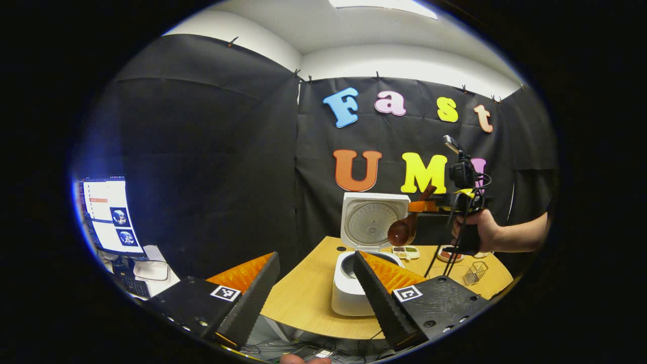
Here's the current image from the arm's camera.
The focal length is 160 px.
Taking depth into account, the spot at (328, 127) and the white rice cooker @ (349, 290) are 109.1 centimeters apart.
A straight line from the wooden table @ (303, 298) to the spot at (332, 158) would be 94.7 centimeters long.
As far as I can tell, the white rice cooker @ (349, 290) is 29.9 centimeters from the camera.
Looking through the camera, the wooden table @ (303, 298) is about 41.8 centimeters away.
A straight line from the spot at (407, 175) to the spot at (316, 292) would be 91.3 centimeters long.
